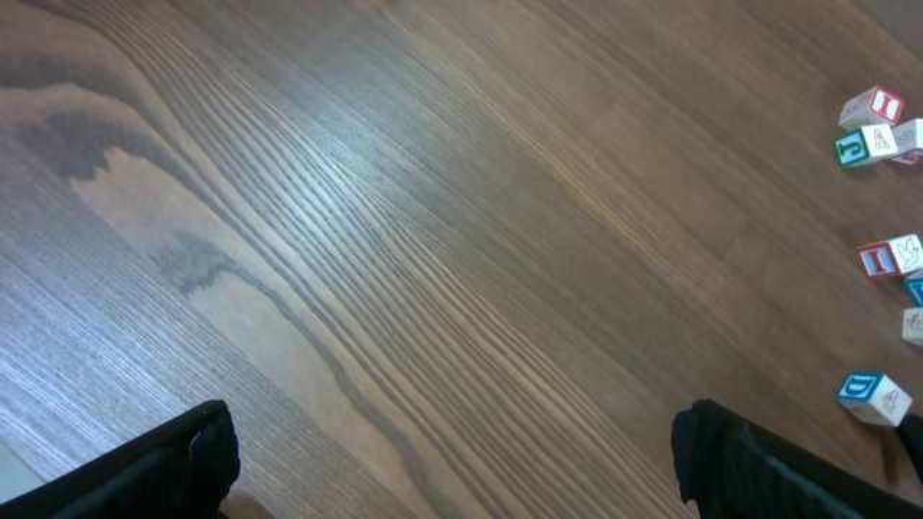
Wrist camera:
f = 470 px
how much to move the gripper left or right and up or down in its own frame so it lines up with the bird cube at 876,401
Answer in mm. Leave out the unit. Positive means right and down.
(327, 188)
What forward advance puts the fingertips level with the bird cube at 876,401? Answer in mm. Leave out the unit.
209
